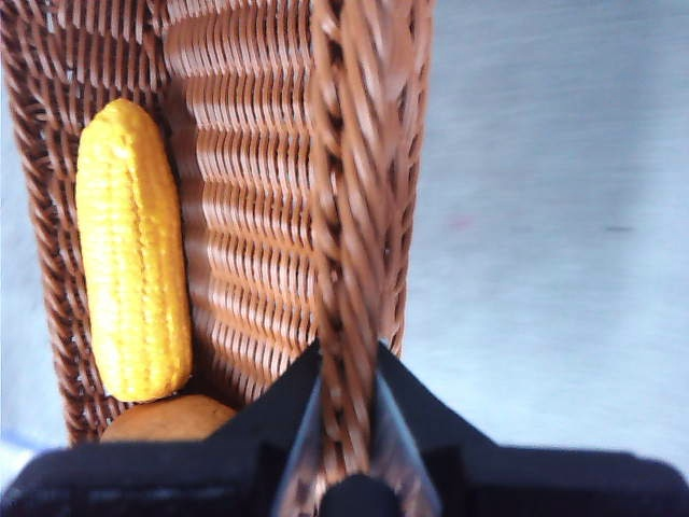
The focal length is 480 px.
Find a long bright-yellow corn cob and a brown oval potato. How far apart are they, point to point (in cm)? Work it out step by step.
Long bright-yellow corn cob: at (132, 248), depth ≈ 21.1 cm
Brown oval potato: at (170, 418), depth ≈ 21.5 cm
Offset in the image plane ≈ 7.6 cm
Depth offset = 21.5 - 21.1 = 0.4 cm
Total distance = √(offset in the image plane² + depth offset²) = √(7.6² + 0.4²) = 7.6 cm
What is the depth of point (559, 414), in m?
0.311
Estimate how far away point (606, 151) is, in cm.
28.4
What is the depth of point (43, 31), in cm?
21.9
